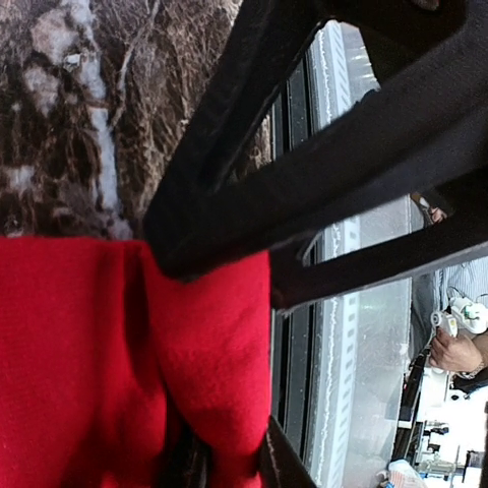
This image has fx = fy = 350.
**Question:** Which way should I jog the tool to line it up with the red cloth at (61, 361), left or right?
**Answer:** Left, no doubt.

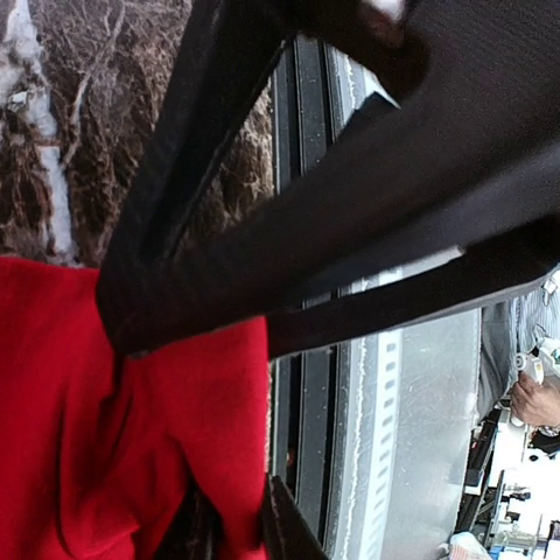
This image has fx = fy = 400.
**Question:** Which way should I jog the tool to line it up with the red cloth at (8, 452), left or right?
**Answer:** Left, no doubt.

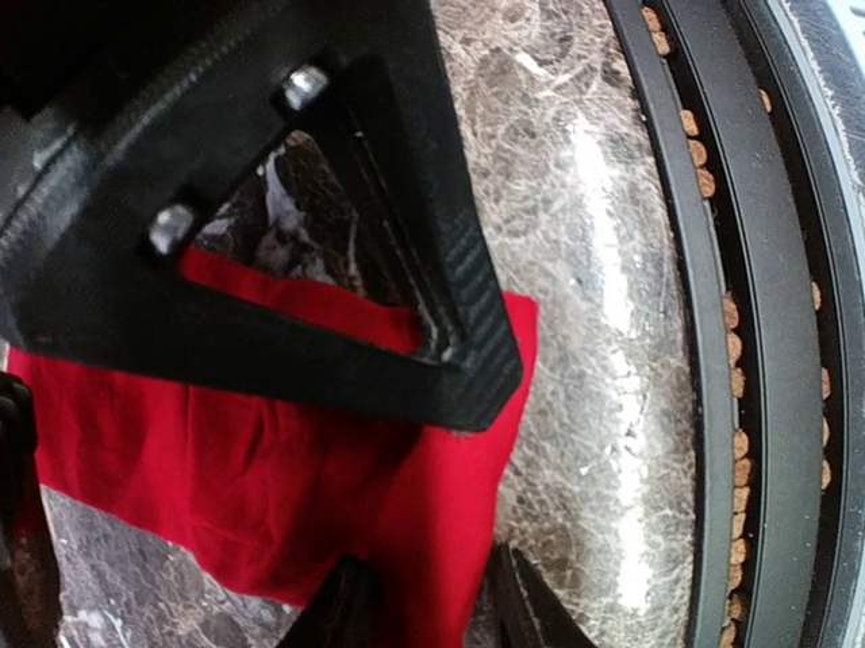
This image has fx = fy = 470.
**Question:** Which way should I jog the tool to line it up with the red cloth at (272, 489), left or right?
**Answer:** Left, no doubt.

